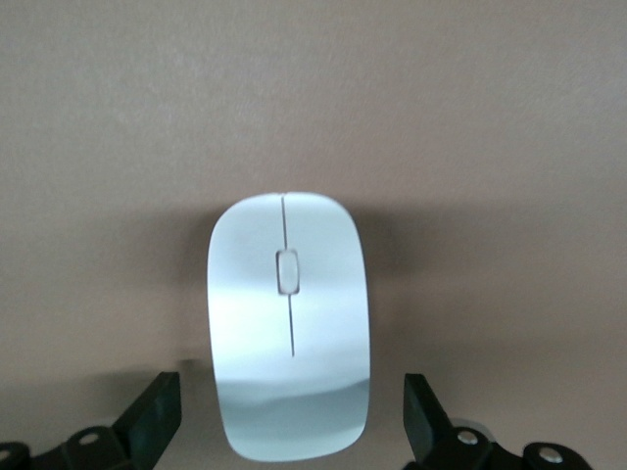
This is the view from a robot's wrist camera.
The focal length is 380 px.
[request] From the camera's point of view, is the point at x=198, y=94 or the point at x=569, y=334 farther away?
[reply] point at x=569, y=334
[request] Find the distance between the point at x=267, y=420 and the camera. Use centimetres. Leave out the unit.
[reply] 14.4
[request] Along the viewing direction, how far away is the point at x=372, y=170 in centimetres? Leave out the unit.
[reply] 14.9
[request] The point at x=482, y=345 is it farther from camera than the point at x=385, y=23? Yes or no?
[reply] yes
